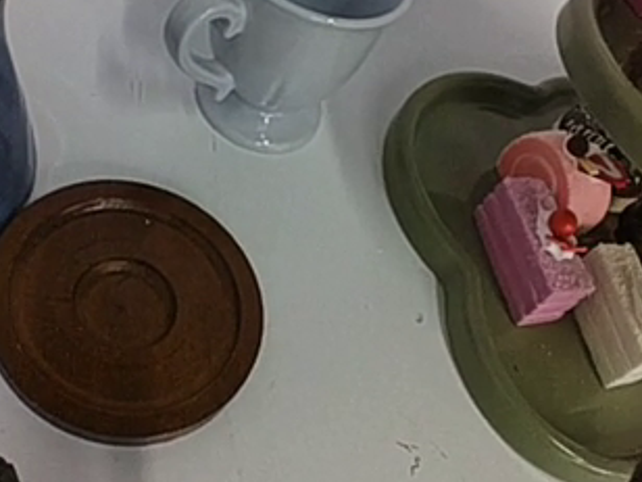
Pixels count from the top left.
> Quick sanity check: the dark green three-tier stand at (538, 387) more than 10 centimetres out from the camera? Write 1 for yes and 0 for no.
1
> As seen in the photo, which lies farther from the camera: the spot at pixel (434, 416) or the spot at pixel (7, 299)?
The spot at pixel (434, 416)
> Order the spot at pixel (436, 305) and the pale mug at (288, 17) by distance to the camera: which is closest?
The pale mug at (288, 17)
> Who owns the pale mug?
I can't tell from the photo.
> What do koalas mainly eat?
Eucalyptus leaves.
> Depth estimate for the spot at pixel (509, 345), please.
32.5 centimetres
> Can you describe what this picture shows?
A pale footed mug, a round brown wooden disc and a green scalloped dish holding pink and cream cake-like pieces sit on a white surface.
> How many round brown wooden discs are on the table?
There is one round brown wooden disc.
